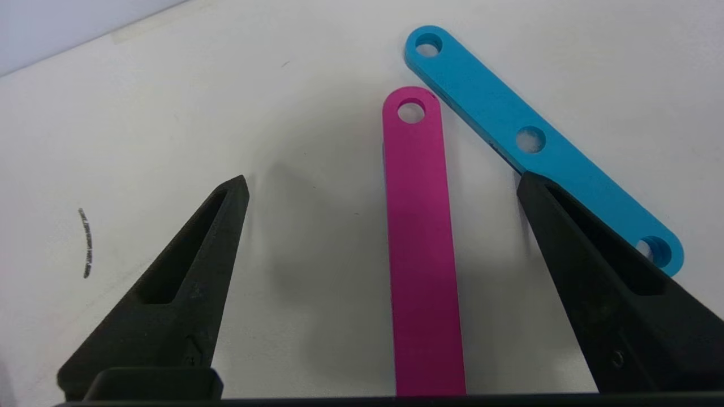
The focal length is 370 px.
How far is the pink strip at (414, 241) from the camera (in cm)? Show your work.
True size ≈ 2.0 cm
Edges: (389, 244), (452, 239)
Apparent size = √((452 − 389)² + (244 − 239)²) = 63 px
Distance from the camera = focal length × true size ÷ apparent size = 370 × 2.0 ÷ 63 = 11.7 cm
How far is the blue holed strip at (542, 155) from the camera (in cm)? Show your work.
True size ≈ 12.2 cm
Edges: (409, 36), (674, 273)
Apparent size = √((674 − 409)² + (273 − 36)²) = 356 px
Distance from the camera = focal length × true size ÷ apparent size = 370 × 12.2 ÷ 356 = 12.7 cm
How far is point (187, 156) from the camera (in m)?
0.145
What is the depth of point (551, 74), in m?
0.140
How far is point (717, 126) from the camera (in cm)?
12.8
